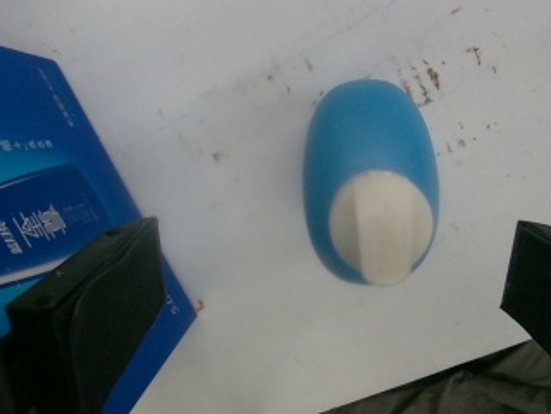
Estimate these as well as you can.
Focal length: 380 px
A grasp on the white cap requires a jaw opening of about 3.2 cm.
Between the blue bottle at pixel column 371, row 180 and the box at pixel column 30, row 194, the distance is 20.7 cm.
